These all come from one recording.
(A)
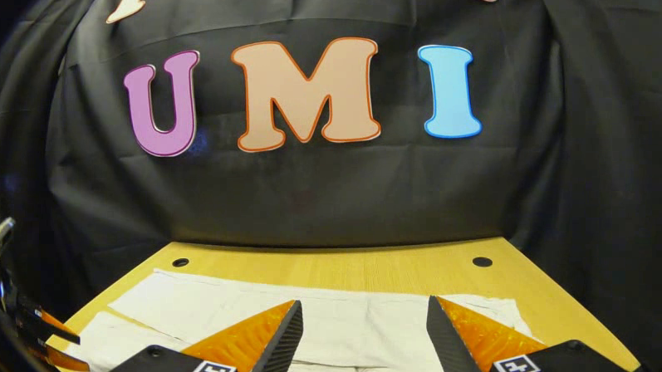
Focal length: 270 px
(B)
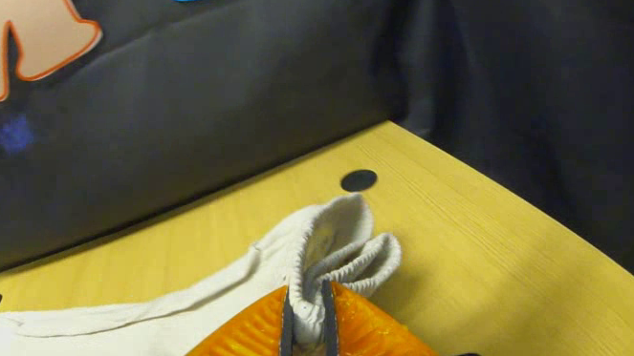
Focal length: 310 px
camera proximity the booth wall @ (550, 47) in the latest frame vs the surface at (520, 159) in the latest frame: booth wall @ (550, 47) in the latest frame
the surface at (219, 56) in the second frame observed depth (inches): 15.8
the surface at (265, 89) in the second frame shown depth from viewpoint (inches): 17.7
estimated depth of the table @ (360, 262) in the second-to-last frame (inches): 25.8
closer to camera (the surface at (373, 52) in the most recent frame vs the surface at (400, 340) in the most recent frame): surface at (400, 340) in the most recent frame
